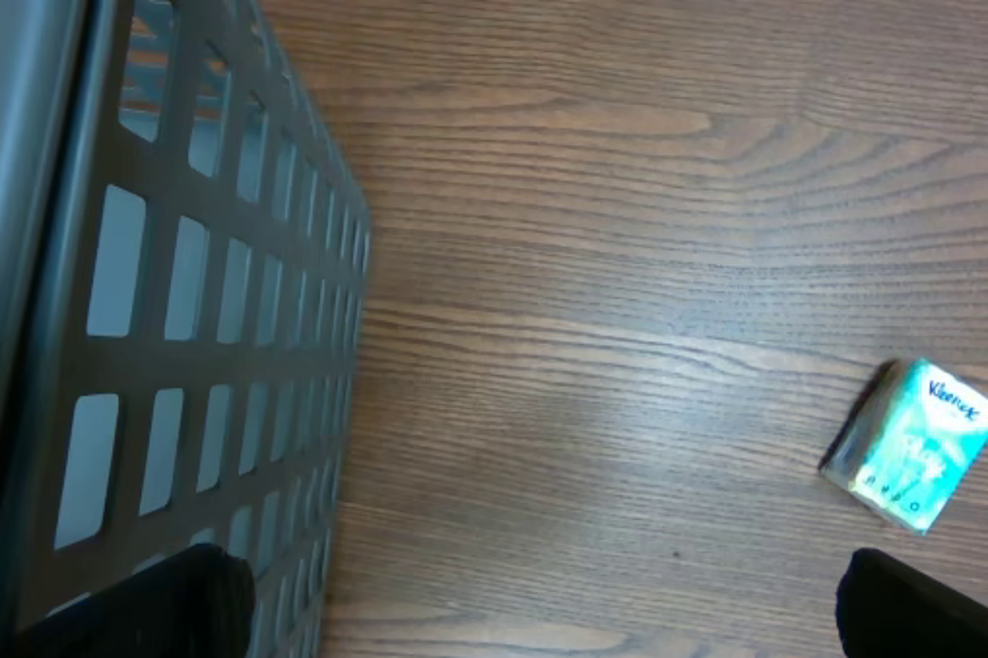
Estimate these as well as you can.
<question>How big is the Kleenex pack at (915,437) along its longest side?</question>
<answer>~7.6 centimetres.</answer>
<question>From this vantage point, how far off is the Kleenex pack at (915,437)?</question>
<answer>~30.6 centimetres.</answer>
